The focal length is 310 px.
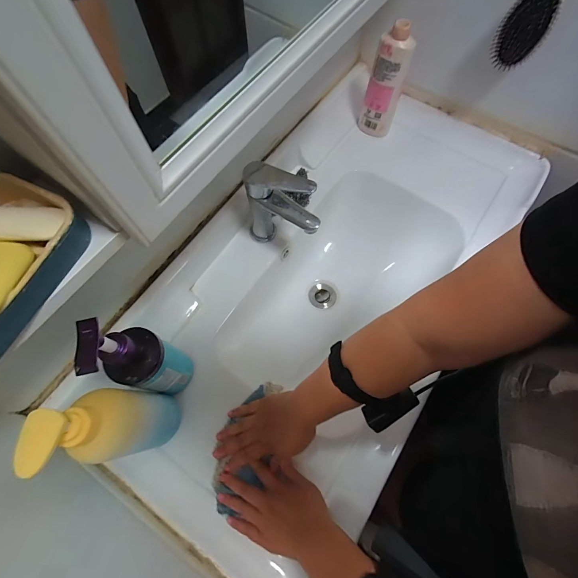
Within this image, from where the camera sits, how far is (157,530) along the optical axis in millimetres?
394

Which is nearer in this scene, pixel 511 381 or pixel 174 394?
pixel 511 381

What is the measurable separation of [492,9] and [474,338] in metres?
0.649

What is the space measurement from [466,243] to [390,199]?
166mm

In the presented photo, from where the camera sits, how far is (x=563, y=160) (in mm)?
653

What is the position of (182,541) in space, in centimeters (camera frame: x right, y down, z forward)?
(-13.6, 32.4, 39.6)

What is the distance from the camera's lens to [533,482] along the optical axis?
0.764ft

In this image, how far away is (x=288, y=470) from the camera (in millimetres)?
436

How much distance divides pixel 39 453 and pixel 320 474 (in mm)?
345

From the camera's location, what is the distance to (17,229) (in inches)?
8.79

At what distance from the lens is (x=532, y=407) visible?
0.793ft

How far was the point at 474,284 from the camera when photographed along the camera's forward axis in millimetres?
259

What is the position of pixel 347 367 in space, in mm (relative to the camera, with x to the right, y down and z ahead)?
(68, 92, 363)

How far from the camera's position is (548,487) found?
0.734 feet

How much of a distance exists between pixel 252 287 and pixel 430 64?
0.586 metres

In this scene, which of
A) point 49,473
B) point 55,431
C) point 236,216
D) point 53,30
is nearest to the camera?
point 53,30

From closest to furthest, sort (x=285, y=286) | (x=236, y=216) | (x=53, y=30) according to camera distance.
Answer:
(x=53, y=30) → (x=236, y=216) → (x=285, y=286)

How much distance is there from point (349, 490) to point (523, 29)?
745mm

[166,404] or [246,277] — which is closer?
[166,404]

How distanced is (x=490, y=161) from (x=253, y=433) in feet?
2.288

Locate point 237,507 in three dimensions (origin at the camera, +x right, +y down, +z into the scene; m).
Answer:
(-0.070, 0.299, 0.423)

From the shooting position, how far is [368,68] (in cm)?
70.9

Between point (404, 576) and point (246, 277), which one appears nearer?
point (404, 576)
